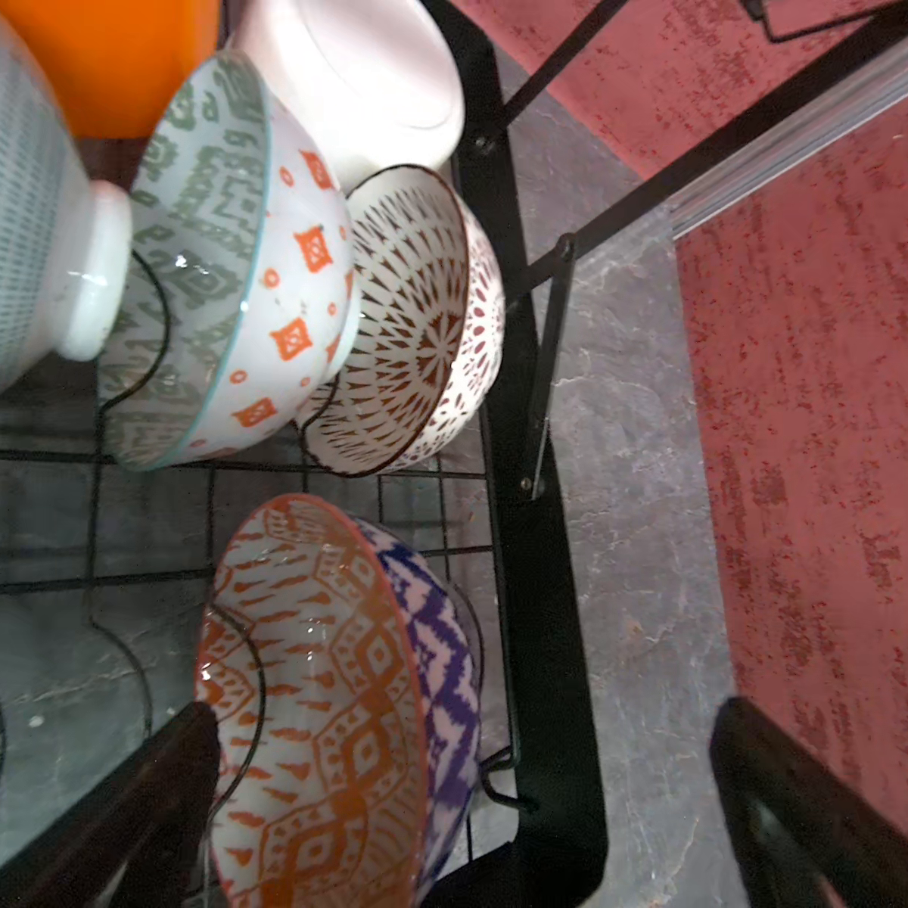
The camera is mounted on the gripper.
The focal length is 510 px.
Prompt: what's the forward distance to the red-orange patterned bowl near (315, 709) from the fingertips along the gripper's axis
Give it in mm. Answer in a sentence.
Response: The approach-axis offset between the TCP and the red-orange patterned bowl near (315, 709) is 67 mm.

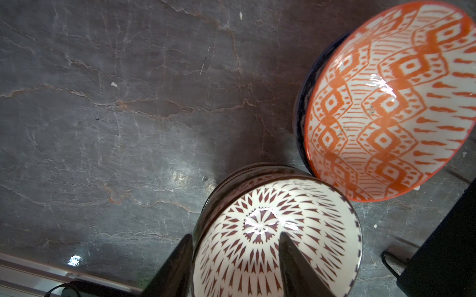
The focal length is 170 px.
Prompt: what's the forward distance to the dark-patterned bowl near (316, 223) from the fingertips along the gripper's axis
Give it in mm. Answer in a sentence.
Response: The approach-axis offset between the TCP and the dark-patterned bowl near (316, 223) is 35 mm.

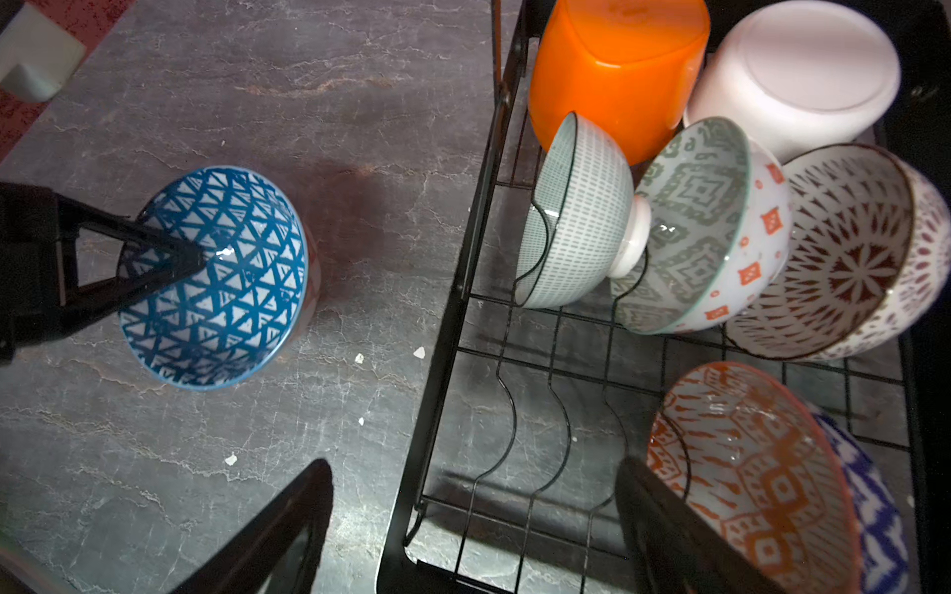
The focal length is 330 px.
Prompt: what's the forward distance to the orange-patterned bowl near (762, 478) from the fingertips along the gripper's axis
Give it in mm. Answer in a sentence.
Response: The approach-axis offset between the TCP and the orange-patterned bowl near (762, 478) is 57 mm.

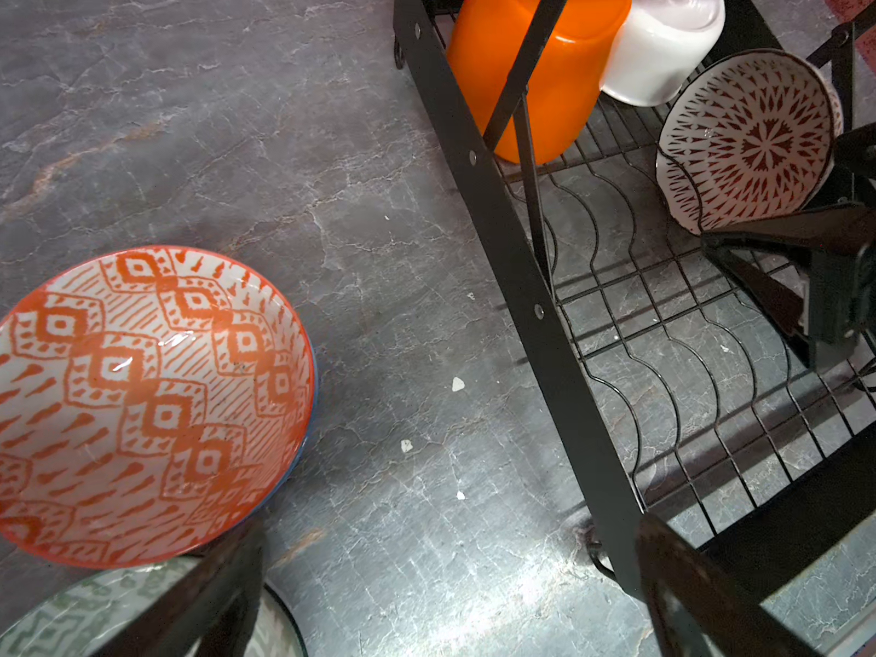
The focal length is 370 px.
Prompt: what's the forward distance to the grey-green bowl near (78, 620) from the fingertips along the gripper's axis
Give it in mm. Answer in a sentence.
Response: The approach-axis offset between the TCP and the grey-green bowl near (78, 620) is 15 mm.

